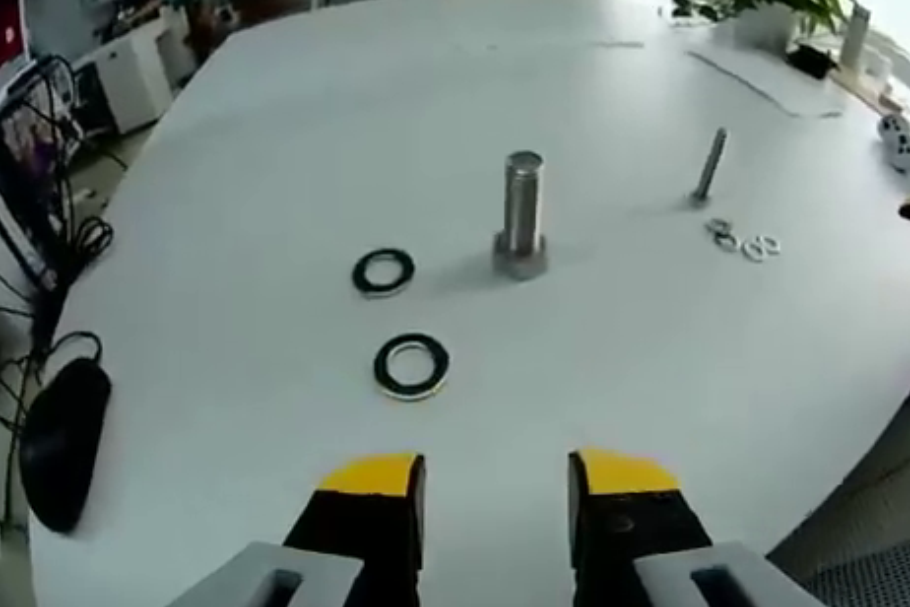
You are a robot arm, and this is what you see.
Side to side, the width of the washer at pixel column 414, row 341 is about 3.5 centimetres.
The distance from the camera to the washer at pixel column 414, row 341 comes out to 20.3 centimetres.
